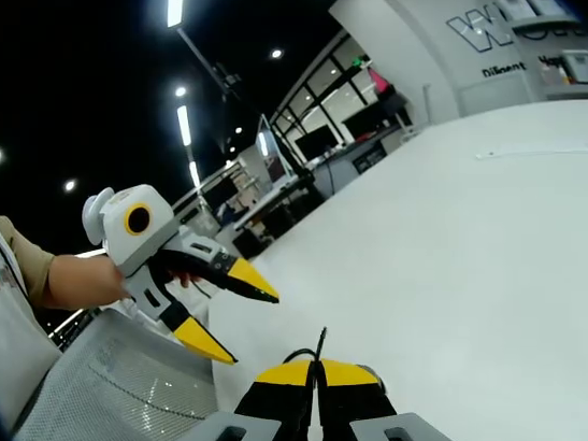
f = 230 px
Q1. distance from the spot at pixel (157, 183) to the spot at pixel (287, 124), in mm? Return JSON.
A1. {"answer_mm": 2725}

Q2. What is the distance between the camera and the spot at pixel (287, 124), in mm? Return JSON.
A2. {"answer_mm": 4339}

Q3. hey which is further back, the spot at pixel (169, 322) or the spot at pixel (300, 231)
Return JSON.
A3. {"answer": "spot at pixel (300, 231)"}

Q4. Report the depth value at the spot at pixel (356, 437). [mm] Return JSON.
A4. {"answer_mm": 37}

